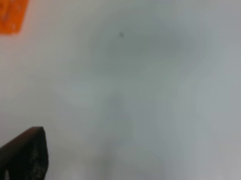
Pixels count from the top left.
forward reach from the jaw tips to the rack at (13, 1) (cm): 30.2
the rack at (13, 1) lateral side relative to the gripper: left
